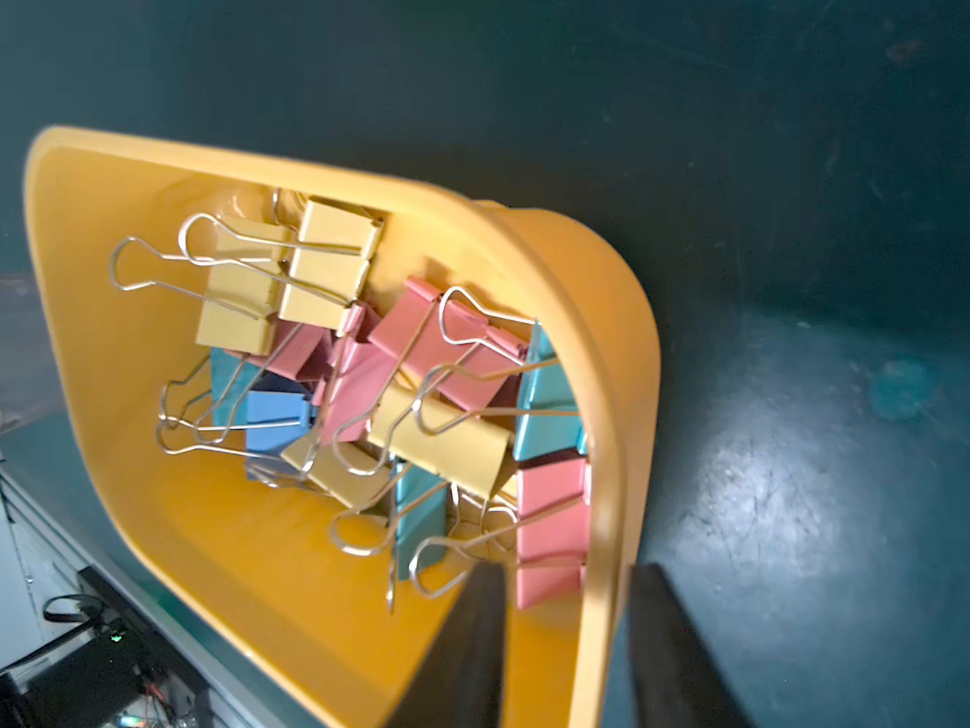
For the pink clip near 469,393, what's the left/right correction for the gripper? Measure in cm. 2.9 centimeters to the left to line up with the pink clip near 469,393.
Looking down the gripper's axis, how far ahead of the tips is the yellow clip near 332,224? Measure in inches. About 4.4 inches.
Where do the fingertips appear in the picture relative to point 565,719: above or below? The fingertips appear above point 565,719 in the picture.
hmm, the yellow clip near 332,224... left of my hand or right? My answer: left.
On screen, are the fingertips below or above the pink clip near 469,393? The fingertips appear below the pink clip near 469,393 in the 2D image.
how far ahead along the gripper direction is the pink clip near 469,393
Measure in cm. Around 7.3 centimeters forward.
